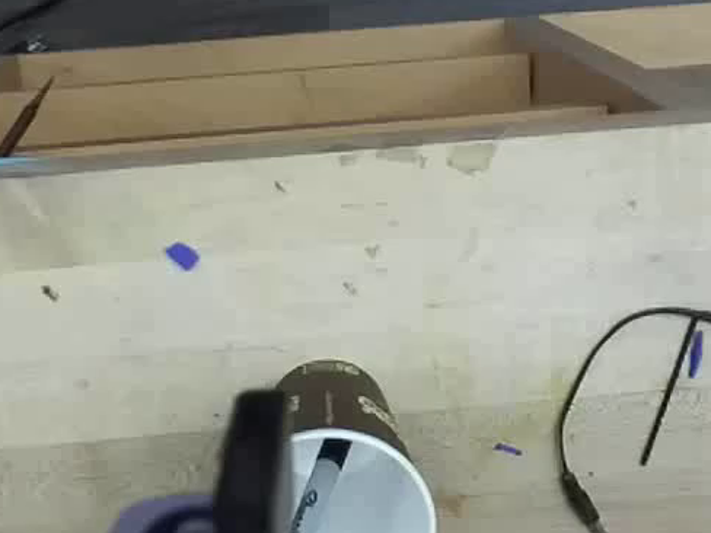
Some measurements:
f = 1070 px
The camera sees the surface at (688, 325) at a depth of 531mm.
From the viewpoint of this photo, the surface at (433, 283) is 519mm away.
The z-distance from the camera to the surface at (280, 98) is 1181mm.
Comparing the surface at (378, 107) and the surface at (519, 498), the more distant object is the surface at (378, 107).
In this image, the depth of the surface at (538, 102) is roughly 1099mm.
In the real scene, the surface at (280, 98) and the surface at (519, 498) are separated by 714mm, point to point.
